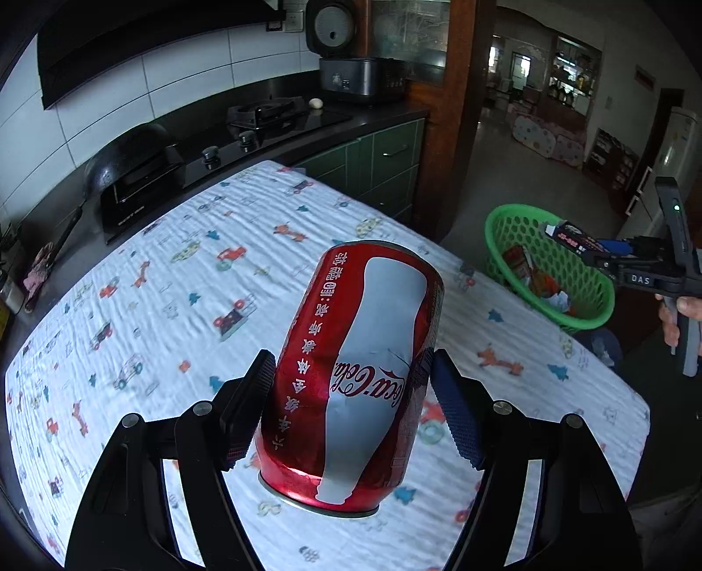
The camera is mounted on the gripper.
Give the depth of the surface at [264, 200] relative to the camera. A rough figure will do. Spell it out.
thirty-nine centimetres
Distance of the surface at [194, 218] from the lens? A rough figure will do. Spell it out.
thirty-seven centimetres
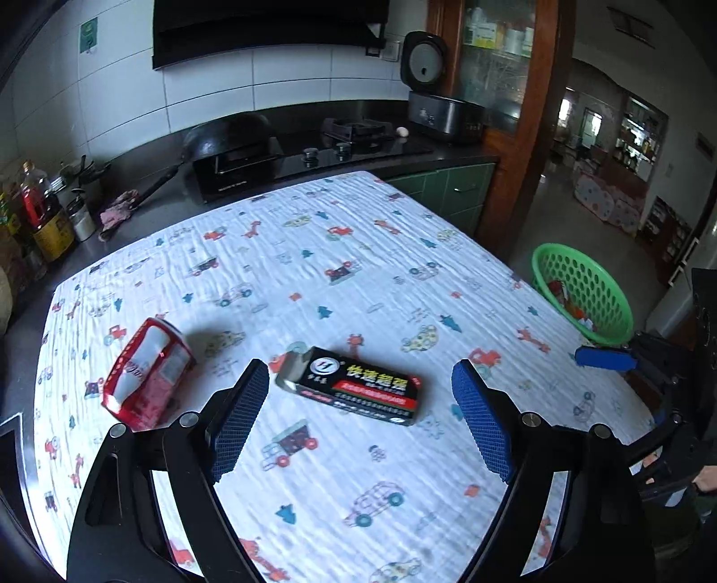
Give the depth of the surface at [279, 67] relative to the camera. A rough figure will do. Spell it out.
seventy-six centimetres
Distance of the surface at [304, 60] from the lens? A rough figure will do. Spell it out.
seventy-eight centimetres
